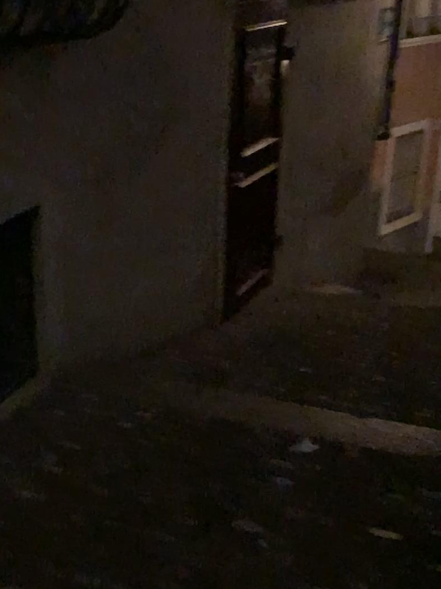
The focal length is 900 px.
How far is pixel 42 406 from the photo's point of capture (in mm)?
3624

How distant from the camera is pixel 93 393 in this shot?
3816mm

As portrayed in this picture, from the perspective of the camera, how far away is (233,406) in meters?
3.79

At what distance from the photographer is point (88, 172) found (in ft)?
13.2

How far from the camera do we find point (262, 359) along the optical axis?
15.2 ft

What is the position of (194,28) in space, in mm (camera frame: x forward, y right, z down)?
(4978, -143, -1445)

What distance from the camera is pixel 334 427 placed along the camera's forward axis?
360 cm

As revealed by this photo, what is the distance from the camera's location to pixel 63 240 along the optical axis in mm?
3918

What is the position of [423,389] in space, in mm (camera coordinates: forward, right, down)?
(4431, 986, 463)

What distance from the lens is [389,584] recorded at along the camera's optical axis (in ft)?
7.97

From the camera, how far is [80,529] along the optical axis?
258 cm
